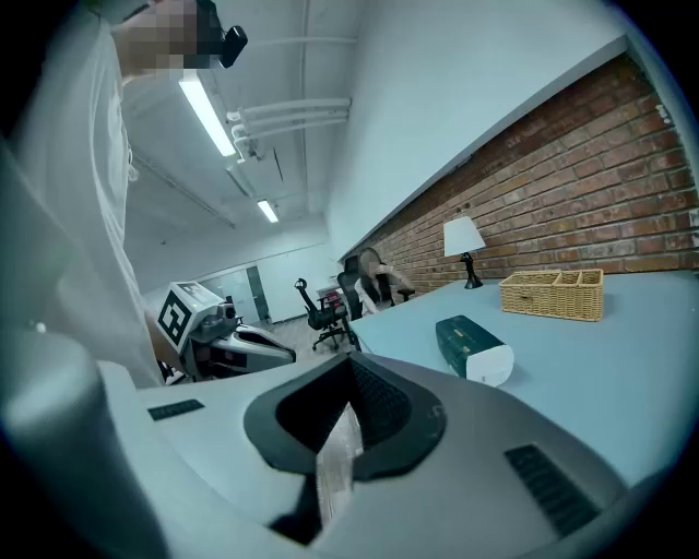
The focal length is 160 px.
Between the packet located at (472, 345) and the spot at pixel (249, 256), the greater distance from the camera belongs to the spot at pixel (249, 256).
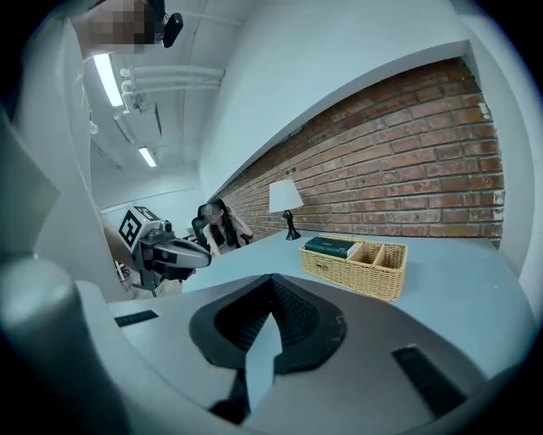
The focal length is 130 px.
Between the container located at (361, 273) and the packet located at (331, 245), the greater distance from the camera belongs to the packet.
